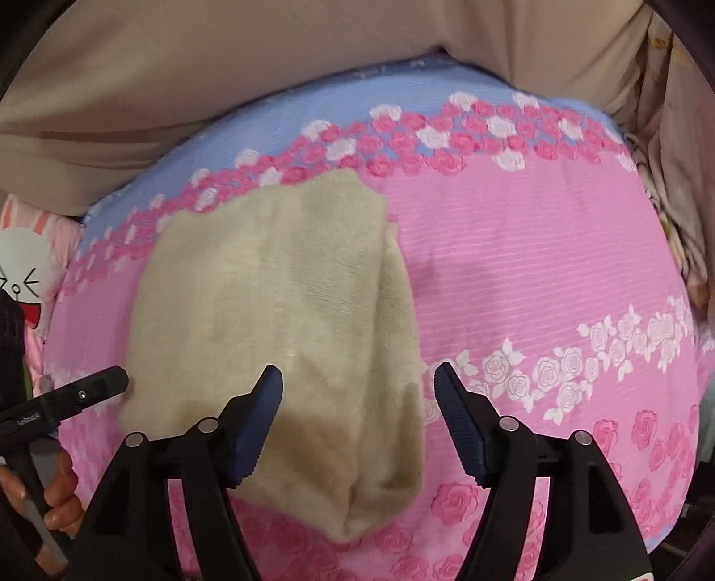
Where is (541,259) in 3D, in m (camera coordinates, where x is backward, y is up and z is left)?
(-0.197, 0.034, -0.156)

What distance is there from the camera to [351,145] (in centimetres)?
27.9

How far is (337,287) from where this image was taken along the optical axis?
197mm

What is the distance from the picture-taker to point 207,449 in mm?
61

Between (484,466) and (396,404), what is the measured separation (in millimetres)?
110

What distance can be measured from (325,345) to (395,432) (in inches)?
2.99

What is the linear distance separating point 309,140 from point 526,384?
34.7cm

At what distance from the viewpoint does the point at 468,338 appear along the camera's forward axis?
19.1cm

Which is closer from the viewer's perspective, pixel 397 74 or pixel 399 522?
pixel 399 522

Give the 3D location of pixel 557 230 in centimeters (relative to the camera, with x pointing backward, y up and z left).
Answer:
(-20.3, 6.4, -18.4)

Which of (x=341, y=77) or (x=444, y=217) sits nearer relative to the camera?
(x=444, y=217)

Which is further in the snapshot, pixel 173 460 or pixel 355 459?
pixel 355 459

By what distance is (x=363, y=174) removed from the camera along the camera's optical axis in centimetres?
26.3

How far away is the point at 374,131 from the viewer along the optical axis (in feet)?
0.912

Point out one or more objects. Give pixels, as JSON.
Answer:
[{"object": "sweater", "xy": [277, 322]}]

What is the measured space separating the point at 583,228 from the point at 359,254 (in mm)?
220

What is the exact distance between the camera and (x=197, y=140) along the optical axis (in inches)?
14.73

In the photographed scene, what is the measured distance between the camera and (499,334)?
7.36 inches
